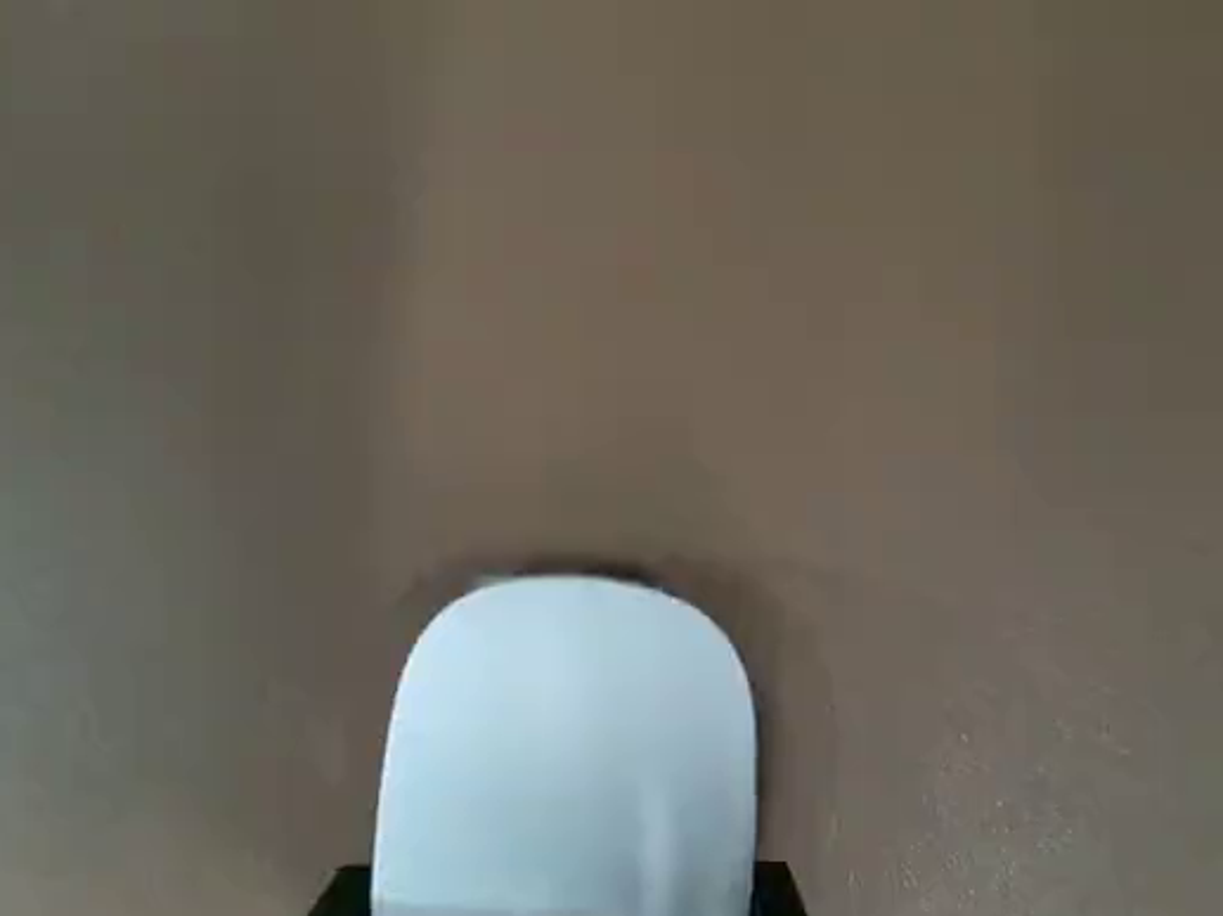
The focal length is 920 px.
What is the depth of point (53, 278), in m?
0.149
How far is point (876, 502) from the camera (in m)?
0.154
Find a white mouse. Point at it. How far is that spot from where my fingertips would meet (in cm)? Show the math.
Where the fingertips would meet: at (570, 893), depth ~ 15.6 cm
White mouse: at (566, 810), depth ~ 13.5 cm
Forward = object depth - fingertip depth = 13.5 - 15.6 = -2.1 cm
Right of the fingertips ~ 0.1 cm
Down from the fingertips ~ -1.9 cm
Total distance = sqrt(forward**2 + right**2 + down**2) = sqrt((-2.1)**2 + 0.1**2 + (-1.9)**2) = 2.8 cm
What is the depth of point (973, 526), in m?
0.154
